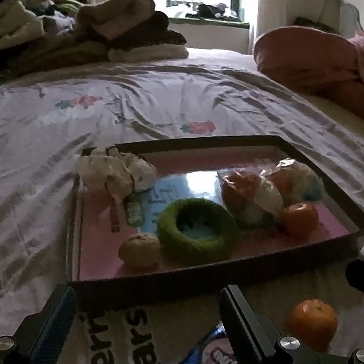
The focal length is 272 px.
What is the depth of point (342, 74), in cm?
62.6
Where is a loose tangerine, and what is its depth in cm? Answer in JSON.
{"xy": [313, 324], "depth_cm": 15.4}
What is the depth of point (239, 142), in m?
0.384
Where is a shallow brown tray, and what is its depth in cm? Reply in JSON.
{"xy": [348, 207], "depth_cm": 25.6}
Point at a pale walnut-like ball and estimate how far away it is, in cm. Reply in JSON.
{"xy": [140, 251], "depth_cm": 21.8}
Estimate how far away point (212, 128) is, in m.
0.474
